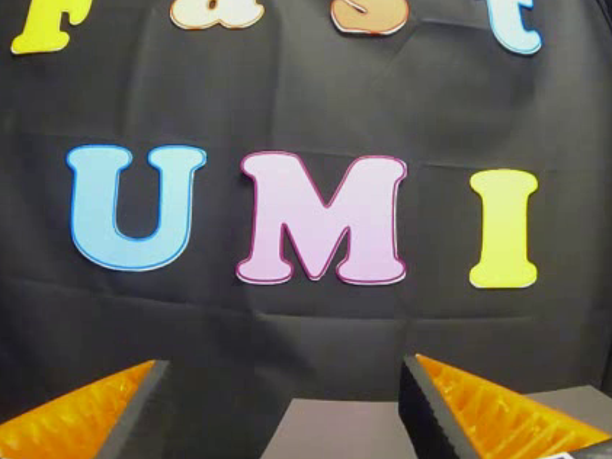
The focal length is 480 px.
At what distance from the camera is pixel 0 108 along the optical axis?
101.8 centimetres

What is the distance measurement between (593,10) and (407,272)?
3.135ft

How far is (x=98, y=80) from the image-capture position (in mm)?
1041

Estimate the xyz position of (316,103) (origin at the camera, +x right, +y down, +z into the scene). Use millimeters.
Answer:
(24, -326, 1049)

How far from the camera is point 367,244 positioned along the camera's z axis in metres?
1.011

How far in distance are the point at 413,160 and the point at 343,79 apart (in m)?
0.274

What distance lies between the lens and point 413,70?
1.054 meters

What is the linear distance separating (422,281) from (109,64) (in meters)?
0.946

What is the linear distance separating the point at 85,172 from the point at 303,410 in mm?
804

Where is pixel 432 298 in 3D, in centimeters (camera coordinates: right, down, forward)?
(26.9, 17.5, 99.0)

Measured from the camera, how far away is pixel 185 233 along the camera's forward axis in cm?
100.8

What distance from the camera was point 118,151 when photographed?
102.3 centimetres

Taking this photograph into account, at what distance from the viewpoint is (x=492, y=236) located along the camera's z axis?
999 mm

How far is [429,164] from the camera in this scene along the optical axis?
1.029m

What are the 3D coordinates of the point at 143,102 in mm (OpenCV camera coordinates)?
(-384, -335, 1036)

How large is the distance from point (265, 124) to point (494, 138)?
21.07 inches

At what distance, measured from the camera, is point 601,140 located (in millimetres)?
987

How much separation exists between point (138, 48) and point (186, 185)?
0.430 m
